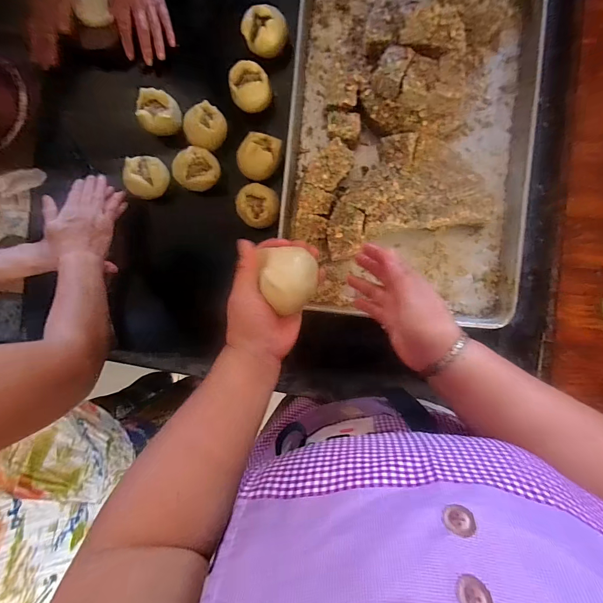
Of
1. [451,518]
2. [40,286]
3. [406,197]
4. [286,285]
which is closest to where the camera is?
[451,518]

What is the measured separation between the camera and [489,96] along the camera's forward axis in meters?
0.580

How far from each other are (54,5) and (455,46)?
28.23 inches

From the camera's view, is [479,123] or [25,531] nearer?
[25,531]

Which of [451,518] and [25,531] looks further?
[25,531]

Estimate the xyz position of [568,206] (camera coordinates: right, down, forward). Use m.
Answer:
(0.488, -0.174, 0.583)

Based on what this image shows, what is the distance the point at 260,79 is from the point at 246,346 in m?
0.493

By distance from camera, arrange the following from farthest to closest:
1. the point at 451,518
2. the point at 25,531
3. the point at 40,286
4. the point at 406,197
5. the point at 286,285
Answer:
1. the point at 40,286
2. the point at 406,197
3. the point at 25,531
4. the point at 286,285
5. the point at 451,518

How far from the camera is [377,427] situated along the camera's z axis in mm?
380

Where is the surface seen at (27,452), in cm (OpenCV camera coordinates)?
(-33.4, 18.4, 43.6)

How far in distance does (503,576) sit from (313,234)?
482 millimetres

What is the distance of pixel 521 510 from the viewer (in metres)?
0.185

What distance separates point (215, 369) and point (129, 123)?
63.8 cm

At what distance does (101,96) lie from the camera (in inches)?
27.37

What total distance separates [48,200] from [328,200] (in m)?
0.480

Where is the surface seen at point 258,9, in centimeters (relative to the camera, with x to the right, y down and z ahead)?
(-7.2, -50.3, 56.8)

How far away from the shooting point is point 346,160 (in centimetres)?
56.3

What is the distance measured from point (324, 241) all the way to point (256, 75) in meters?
0.315

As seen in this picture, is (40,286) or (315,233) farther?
(40,286)

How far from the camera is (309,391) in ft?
2.091

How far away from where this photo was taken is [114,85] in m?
0.696

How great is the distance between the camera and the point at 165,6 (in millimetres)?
623

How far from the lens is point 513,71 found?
56.3 centimetres
